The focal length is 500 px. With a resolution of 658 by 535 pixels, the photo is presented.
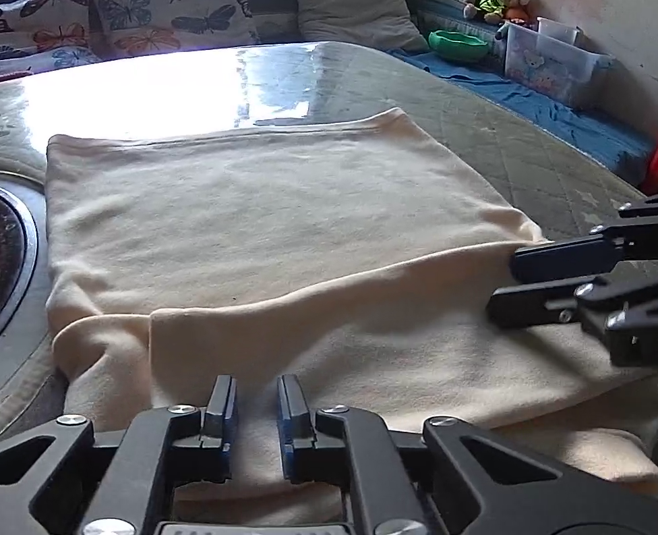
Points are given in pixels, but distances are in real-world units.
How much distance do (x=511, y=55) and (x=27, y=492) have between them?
2.27 m

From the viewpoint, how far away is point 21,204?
27.8 centimetres

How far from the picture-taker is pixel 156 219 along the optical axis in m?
0.26

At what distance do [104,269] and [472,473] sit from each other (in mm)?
200

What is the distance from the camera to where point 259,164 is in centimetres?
33.1

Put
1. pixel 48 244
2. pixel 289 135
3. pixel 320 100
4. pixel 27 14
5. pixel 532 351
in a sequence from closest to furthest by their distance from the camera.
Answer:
pixel 532 351, pixel 48 244, pixel 289 135, pixel 320 100, pixel 27 14

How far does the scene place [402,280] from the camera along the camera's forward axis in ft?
0.73

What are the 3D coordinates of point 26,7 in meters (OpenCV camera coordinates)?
(-1.012, -0.913, 1.329)

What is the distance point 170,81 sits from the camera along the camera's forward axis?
1.558ft

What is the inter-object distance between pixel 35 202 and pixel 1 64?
1.41 meters

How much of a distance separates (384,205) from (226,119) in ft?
0.58

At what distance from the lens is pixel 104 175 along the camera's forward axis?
0.974ft

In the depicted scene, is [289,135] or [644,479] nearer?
[644,479]

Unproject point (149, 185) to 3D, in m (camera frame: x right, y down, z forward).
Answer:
(-0.109, -0.050, 0.290)

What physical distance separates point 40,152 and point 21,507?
0.34 metres

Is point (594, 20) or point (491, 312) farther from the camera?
point (594, 20)

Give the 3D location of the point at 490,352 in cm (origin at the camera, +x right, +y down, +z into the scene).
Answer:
(6.9, 3.5, 20.3)

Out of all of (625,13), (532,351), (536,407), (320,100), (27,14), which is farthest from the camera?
(625,13)

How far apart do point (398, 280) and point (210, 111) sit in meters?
0.27

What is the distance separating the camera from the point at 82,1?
57.38 inches

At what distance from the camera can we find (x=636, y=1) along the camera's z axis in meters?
1.59

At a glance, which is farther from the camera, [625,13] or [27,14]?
[625,13]

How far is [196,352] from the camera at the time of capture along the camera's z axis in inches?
6.80
